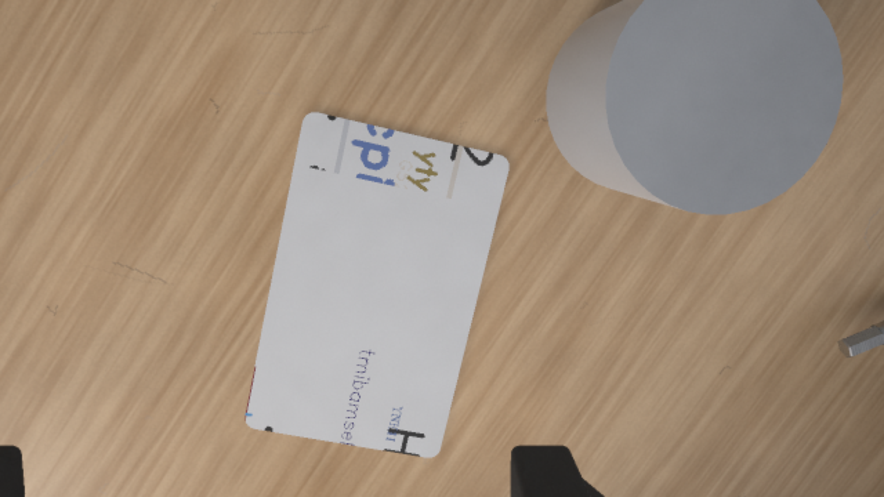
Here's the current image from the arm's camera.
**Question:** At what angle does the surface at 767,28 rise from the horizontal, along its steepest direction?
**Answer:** 0°

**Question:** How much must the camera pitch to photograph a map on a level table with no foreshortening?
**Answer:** 12°

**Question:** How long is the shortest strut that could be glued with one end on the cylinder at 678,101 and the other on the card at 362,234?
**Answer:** 13 millimeters

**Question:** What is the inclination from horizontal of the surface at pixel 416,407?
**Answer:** 0°

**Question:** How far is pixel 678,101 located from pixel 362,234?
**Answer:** 84 millimeters

